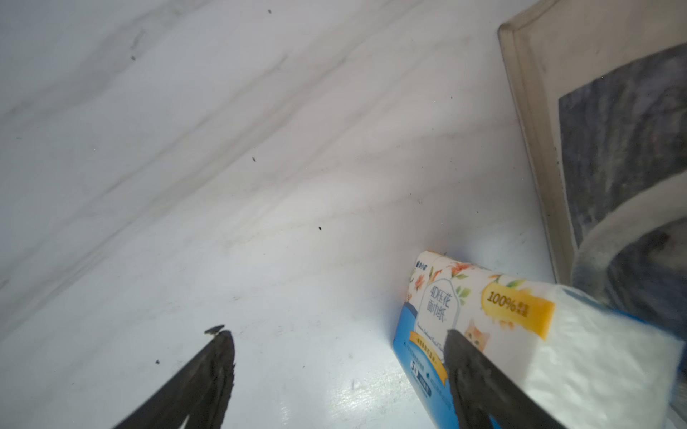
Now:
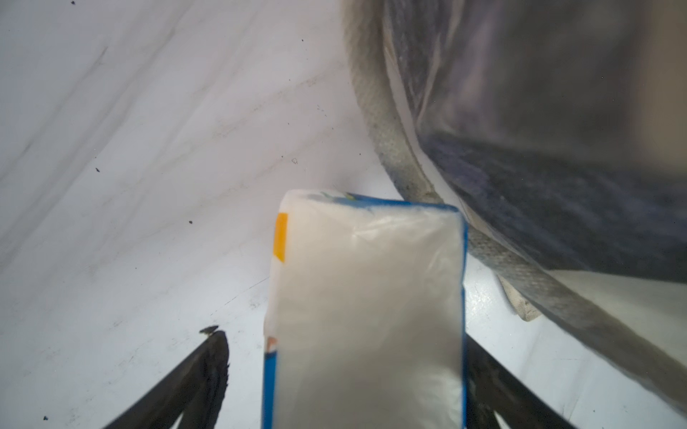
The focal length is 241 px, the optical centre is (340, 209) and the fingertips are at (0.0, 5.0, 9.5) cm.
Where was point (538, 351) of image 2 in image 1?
out of view
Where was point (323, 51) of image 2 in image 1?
[469, 111]
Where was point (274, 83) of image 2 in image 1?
[418, 127]
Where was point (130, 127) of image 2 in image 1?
[289, 130]
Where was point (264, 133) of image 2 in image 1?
[399, 169]
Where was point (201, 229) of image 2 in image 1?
[327, 236]
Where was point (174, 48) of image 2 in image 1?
[342, 73]
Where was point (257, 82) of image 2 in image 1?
[404, 122]
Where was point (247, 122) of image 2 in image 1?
[387, 154]
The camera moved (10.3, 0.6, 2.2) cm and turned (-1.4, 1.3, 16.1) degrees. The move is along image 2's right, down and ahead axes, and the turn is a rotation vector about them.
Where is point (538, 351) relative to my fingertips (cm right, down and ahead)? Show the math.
Match in image 1: out of view, so can't triangulate
Depth ≈ 21.5 cm
Right of the camera ≈ 17.7 cm
Down from the camera ≈ 11.9 cm
Offset = (right, down, depth) − fingertips = (17.7, 11.9, 21.5) − (0.0, 5.0, 9.5) = (17.7, 6.9, 12.0) cm
Would closing now pinch that exact spot? no
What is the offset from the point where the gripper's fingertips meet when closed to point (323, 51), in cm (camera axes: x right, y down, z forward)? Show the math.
Match in image 1: (469, 111)
Lens distortion: small
With the camera's turn undone = (469, 111) rotated by (1.4, -1.3, -16.1) degrees = (431, 74)
Shift in x = 431 − 323 = 108 px
Pixels from centre = 431 − 340 = 91 px
Depth = (focal length × move right − pixels from centre × move ahead) / shift = (241 × 10.3 − 91 × 2.2) / 108 = (2482.3 − 200.2) / 108 = 2282.1 / 108 = 21.1 cm
Right of the camera ≈ -1.4 cm
Down from the camera ≈ -12.9 cm
Offset = (right, down, depth) − fingertips = (-1.4, -12.9, 21.1) − (0.0, 5.0, 9.5) = (-1.4, -17.9, 11.6) cm
Would closing now pinch that exact spot? no
